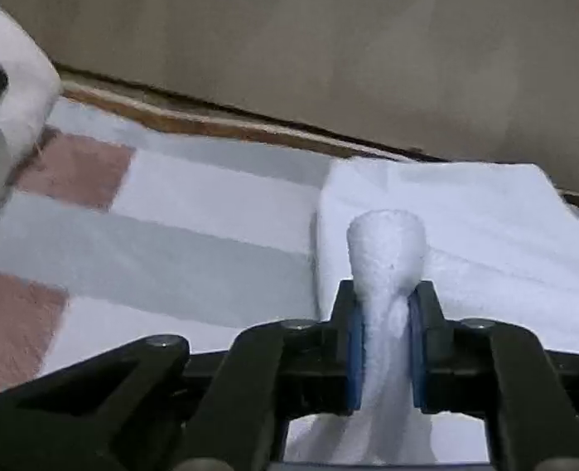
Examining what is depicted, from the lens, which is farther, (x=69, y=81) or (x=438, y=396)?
(x=69, y=81)

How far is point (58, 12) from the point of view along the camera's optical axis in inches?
15.95

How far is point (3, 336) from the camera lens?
0.269 m

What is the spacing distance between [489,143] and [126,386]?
39.0cm

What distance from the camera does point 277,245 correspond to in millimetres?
352

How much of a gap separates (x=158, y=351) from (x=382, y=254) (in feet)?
0.241

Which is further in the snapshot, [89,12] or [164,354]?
[89,12]

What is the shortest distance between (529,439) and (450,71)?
0.365 meters

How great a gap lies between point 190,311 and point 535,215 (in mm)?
224

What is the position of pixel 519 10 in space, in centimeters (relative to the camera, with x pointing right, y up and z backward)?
(14.7, 14.4, -36.4)

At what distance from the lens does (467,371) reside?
0.104m

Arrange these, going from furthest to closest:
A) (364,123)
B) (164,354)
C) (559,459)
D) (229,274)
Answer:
(364,123), (229,274), (164,354), (559,459)

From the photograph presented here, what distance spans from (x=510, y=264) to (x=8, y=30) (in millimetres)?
330

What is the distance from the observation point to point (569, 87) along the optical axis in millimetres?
393

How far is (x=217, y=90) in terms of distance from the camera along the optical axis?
43.1cm

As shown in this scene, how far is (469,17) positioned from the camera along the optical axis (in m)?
0.373

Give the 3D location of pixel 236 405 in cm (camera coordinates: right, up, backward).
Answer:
(-0.8, -2.3, -8.3)

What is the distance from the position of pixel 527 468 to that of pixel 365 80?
0.373 meters

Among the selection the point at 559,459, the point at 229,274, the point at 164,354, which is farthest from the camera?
the point at 229,274

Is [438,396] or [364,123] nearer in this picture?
[438,396]

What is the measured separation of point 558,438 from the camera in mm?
68

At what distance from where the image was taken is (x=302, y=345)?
109 millimetres

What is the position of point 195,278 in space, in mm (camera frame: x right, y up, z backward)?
(-49, -23, -322)
